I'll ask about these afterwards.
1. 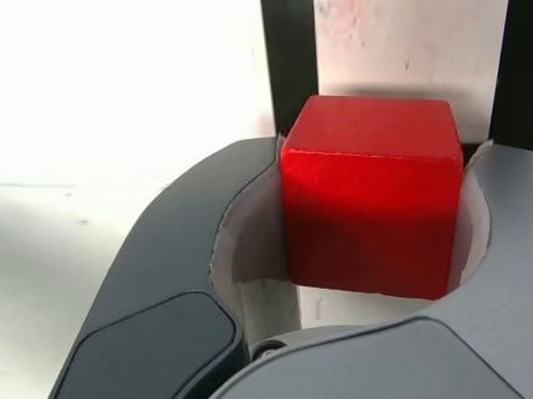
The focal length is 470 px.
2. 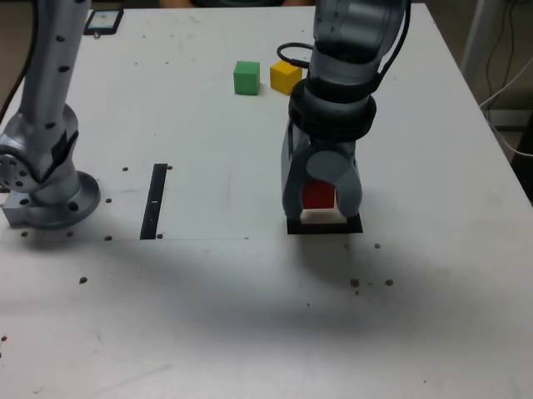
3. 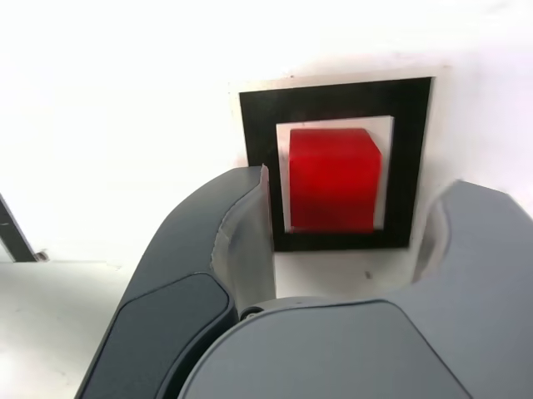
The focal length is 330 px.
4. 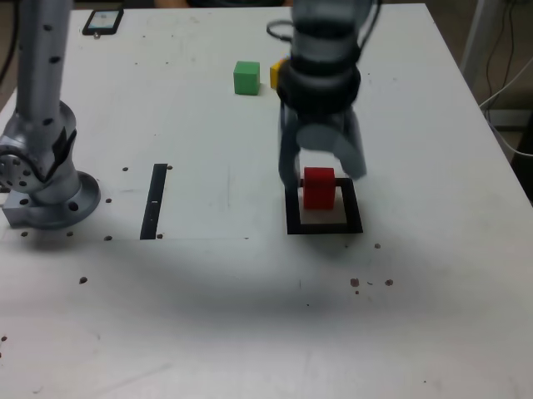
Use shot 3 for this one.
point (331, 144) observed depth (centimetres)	15.6
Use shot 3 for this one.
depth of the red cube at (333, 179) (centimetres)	14.8
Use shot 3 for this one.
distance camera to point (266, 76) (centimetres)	16.5
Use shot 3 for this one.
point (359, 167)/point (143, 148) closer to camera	point (359, 167)
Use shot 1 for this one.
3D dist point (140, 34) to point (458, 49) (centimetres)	11.2
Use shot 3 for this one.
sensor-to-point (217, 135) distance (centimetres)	18.2
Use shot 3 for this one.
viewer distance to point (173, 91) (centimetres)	17.3
